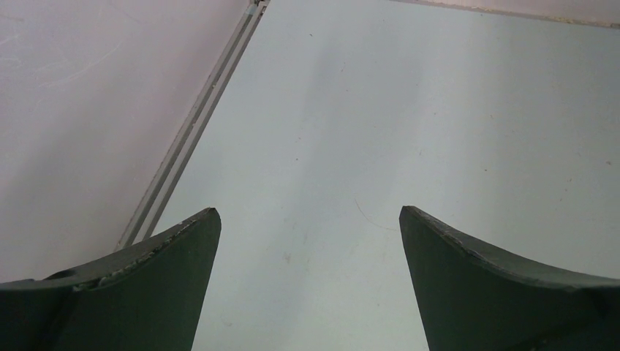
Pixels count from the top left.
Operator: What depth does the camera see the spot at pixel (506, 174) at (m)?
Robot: 0.386 meters
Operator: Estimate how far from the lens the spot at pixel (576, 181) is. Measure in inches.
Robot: 14.8 inches
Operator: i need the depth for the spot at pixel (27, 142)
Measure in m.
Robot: 0.289 meters
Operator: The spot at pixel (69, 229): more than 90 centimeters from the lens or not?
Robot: no
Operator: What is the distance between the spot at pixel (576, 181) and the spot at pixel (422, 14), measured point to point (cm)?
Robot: 34.0 centimeters
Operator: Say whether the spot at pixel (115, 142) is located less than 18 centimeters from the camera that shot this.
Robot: no
